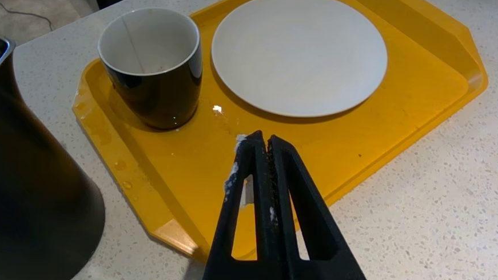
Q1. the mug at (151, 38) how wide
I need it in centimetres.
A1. 8.2 centimetres

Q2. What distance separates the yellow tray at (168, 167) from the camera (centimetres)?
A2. 36.8 centimetres

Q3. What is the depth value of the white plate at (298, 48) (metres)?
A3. 0.444 metres

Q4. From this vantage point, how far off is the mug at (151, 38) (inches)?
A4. 14.5 inches

